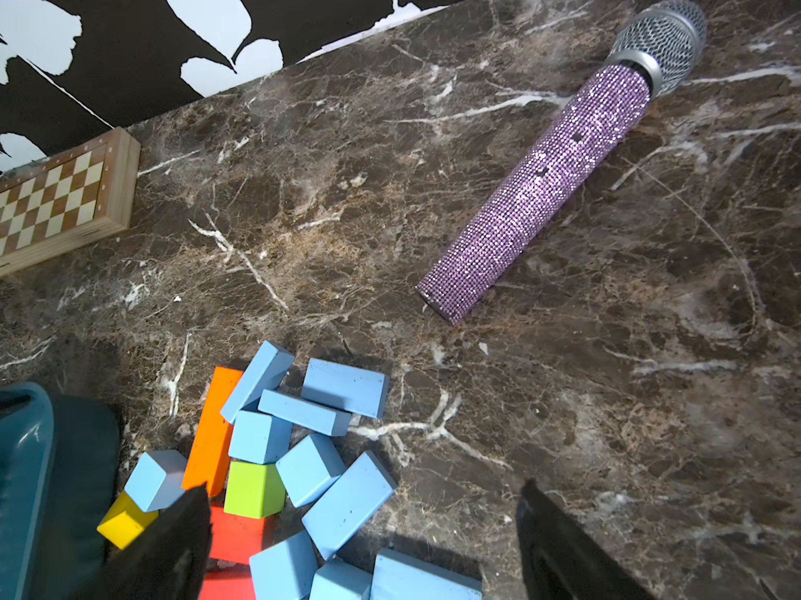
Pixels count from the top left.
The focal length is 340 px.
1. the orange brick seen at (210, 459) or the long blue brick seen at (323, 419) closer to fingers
The long blue brick
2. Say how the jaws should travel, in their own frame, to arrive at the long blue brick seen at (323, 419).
Left: 2.6 cm / down: 7.5 cm / forward: 10.8 cm
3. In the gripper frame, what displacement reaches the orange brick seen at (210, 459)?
Left: 11.8 cm / down: 12.6 cm / forward: 12.1 cm
